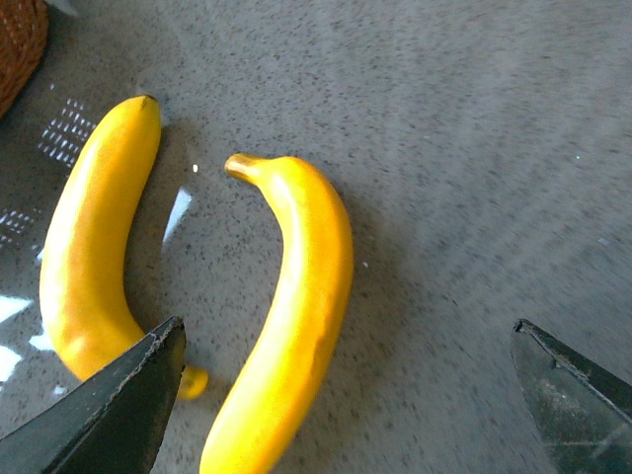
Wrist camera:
pixel (x=85, y=88) vs pixel (x=237, y=237) nearer camera = pixel (x=237, y=237)
pixel (x=578, y=341) range from camera = 0.196 metres
closer one (pixel (x=531, y=208), pixel (x=183, y=25)) = pixel (x=531, y=208)
pixel (x=226, y=269) range from camera = 0.238 metres
